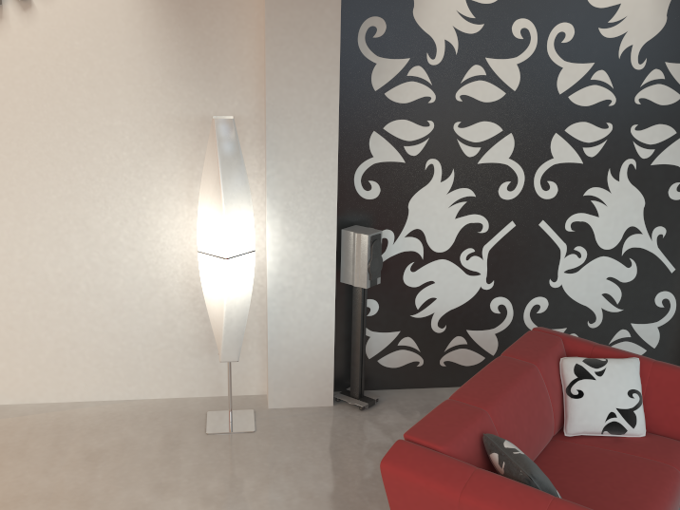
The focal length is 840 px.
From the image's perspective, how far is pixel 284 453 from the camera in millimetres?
4616

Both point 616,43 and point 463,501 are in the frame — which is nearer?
point 463,501

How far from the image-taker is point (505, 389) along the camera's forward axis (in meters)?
3.76

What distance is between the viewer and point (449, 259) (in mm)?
5222

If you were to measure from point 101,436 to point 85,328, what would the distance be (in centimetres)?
68

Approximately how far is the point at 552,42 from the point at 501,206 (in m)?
1.00

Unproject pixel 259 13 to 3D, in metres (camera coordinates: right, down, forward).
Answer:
(-0.44, -1.32, 4.68)

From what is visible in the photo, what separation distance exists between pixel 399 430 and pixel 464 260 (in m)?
1.14

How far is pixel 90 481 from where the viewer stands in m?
4.31

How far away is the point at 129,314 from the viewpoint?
5067 millimetres

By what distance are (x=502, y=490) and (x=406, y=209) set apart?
2.37 m

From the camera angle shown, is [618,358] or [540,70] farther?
[540,70]

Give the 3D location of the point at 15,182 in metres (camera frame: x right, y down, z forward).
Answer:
(-1.81, -0.40, 4.77)

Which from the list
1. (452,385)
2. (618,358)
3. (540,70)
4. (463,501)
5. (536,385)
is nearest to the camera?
(463,501)

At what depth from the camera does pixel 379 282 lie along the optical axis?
16.4ft

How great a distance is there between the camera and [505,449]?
329cm

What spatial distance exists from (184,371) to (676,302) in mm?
3228

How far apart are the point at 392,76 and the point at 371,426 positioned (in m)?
2.04

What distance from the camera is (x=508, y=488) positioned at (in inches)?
119

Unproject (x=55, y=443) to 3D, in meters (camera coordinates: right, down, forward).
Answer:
(-1.58, 1.05, 4.69)

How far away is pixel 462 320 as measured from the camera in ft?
17.5

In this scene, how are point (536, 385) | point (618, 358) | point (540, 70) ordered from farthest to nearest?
point (540, 70)
point (618, 358)
point (536, 385)

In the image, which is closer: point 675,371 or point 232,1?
point 675,371
